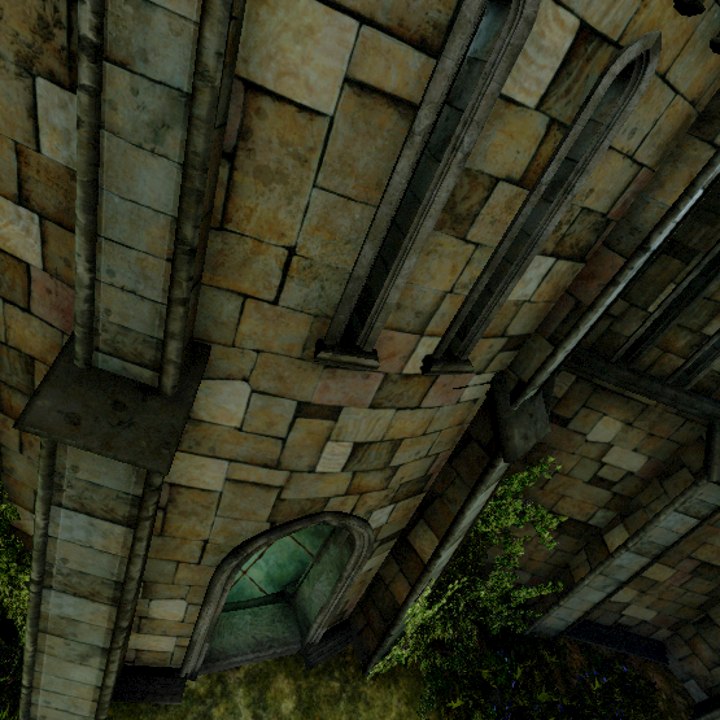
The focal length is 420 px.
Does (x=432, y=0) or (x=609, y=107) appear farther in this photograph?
(x=609, y=107)

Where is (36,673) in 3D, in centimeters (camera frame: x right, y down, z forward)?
(-356, 344, 482)

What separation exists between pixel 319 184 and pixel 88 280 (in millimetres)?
1539

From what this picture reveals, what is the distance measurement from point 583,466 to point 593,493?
72cm

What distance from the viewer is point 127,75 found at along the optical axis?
6.21 ft

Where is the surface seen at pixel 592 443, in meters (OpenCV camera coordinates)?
(3.79, 1.33, 6.80)

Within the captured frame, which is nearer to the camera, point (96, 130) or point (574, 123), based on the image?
point (96, 130)

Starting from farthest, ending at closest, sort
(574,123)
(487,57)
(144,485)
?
(144,485), (574,123), (487,57)

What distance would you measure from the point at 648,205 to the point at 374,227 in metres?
2.47

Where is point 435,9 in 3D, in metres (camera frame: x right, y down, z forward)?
(0.37, -1.74, 1.96)

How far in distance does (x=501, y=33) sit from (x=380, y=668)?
27.7 ft

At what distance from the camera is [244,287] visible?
114 inches

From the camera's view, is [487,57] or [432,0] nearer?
[432,0]

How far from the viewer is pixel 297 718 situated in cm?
668

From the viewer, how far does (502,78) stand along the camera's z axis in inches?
85.8

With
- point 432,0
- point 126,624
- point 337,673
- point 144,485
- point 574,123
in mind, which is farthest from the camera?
point 337,673

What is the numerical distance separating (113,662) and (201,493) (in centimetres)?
213

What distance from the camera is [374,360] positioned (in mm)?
3304

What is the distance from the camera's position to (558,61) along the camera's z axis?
7.27ft

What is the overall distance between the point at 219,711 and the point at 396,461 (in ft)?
16.6

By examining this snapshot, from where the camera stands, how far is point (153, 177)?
2.16 metres

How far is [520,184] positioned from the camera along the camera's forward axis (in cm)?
270

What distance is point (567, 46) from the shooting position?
2175 mm
